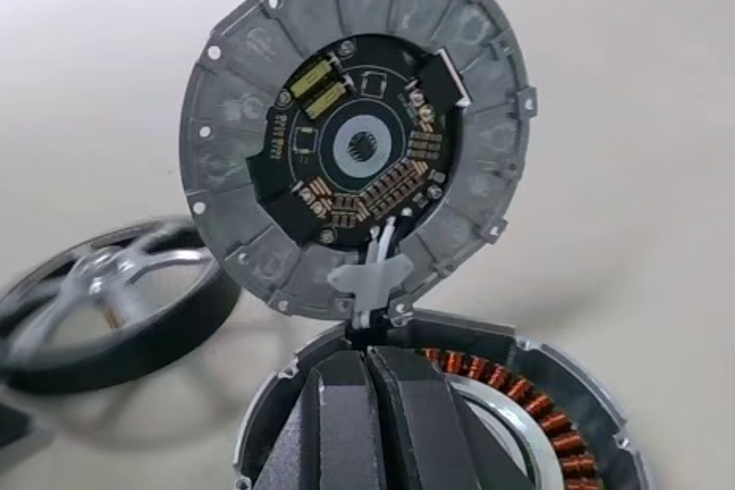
Jaw opening for the lid seen at x=358, y=108?

3.6 in

What's the range from the camera to the lid seen at x=358, y=108?

6.1 in

